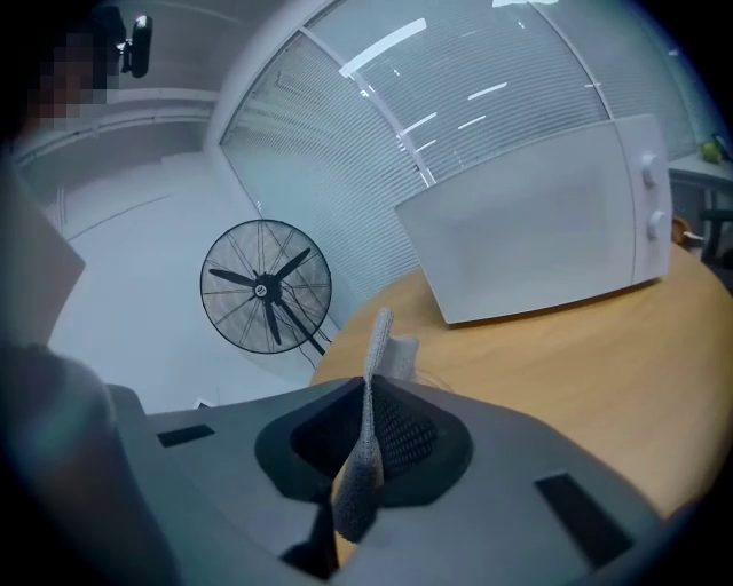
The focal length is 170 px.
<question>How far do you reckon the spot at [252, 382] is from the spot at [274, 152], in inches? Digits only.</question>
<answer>60.9</answer>
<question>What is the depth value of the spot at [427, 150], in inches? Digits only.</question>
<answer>24.8</answer>
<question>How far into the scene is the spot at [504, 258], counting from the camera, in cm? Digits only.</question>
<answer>21.1</answer>
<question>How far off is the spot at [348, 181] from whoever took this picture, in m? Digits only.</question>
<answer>0.834</answer>
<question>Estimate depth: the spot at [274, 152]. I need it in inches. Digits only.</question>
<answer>33.9</answer>
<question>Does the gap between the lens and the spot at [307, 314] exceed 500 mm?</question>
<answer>Yes</answer>
